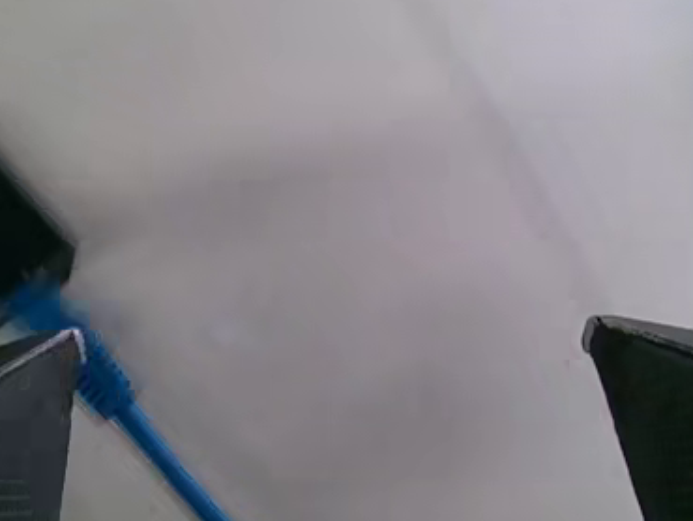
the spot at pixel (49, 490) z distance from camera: 8.0 centimeters
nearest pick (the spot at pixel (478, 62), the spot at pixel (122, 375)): the spot at pixel (122, 375)
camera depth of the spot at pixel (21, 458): 7.4 centimeters
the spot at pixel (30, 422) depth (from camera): 7.7 centimeters
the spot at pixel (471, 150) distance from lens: 20.7 centimeters
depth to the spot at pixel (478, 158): 20.7 centimeters
